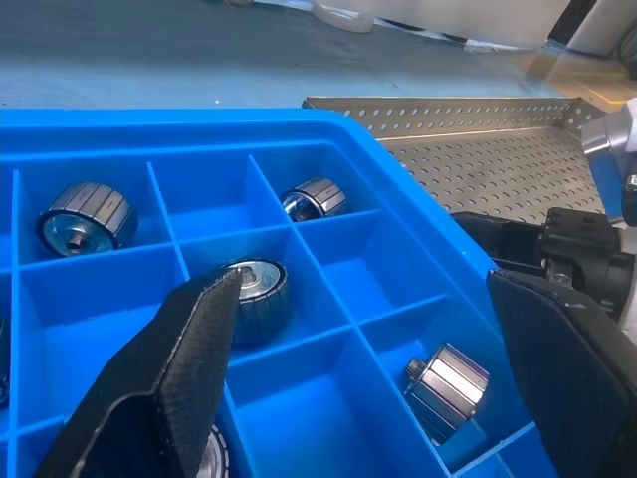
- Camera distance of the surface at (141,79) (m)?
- 0.312 m
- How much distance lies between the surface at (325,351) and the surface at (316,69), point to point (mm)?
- 356 mm
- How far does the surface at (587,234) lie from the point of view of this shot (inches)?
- 6.9 in
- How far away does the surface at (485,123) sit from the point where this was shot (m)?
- 0.417 m
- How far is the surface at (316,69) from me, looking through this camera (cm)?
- 42.2 cm
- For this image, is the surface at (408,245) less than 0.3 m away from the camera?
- yes
